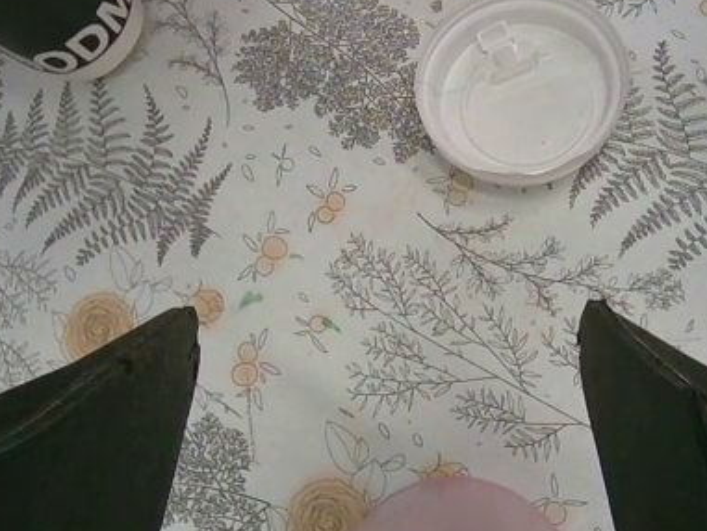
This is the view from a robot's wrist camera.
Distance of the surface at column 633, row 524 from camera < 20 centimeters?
yes

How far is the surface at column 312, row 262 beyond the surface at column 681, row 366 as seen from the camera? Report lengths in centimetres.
24.0 centimeters

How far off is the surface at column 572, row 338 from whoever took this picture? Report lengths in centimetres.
31.4 centimeters

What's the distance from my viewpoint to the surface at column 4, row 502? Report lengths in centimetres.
8.0 centimeters

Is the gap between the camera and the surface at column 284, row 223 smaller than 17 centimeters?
no

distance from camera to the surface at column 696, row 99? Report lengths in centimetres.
31.5 centimeters

